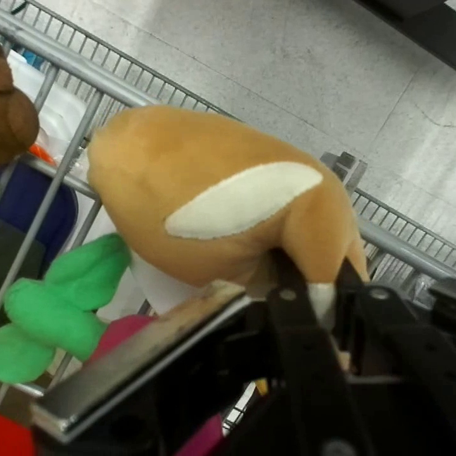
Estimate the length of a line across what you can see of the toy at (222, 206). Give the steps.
Physical size ~ 10.4 cm
Opposite edges: (89, 147), (365, 270)
Size in pixels = sqrt((365 - 89)**2 + (270 - 147)**2) = 302 px
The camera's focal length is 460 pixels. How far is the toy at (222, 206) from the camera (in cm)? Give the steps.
Distance = focal length * physical size / size in pixels = 460 * 10.4 / 302 = 15.8 cm
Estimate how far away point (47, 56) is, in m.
0.184
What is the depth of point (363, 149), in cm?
93.0
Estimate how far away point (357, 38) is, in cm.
87.4
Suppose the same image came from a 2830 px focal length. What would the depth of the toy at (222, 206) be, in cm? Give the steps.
Distance = focal length * physical size / size in pixels = 2830 * 10.4 / 302 = 97.5 cm
